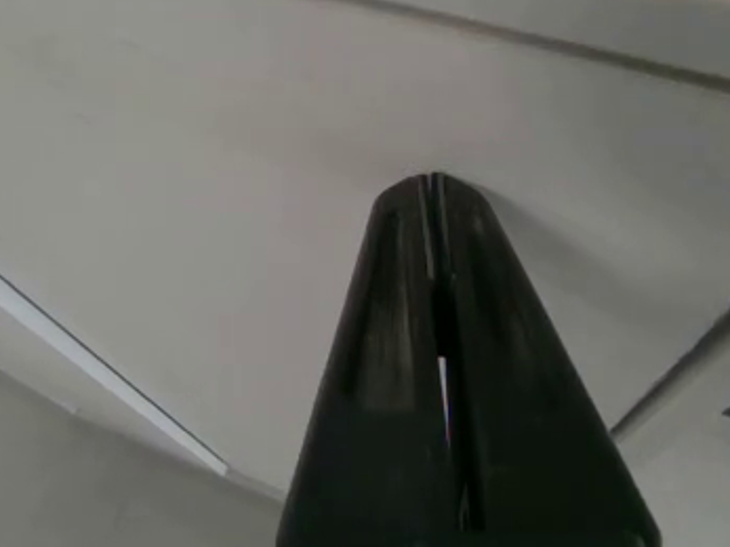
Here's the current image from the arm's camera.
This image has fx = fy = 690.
How much distance separates the camera from the point at (3, 442) (cm)? Answer: 93.9
Who is nearer to the camera, the point at (66, 421) or the point at (693, 529)? Answer: point at (693, 529)
What is the depth value of the point at (74, 484) (cm)? Answer: 89.1
How far is the point at (699, 524) from me, looking through this camera (cm)? Answer: 78.2
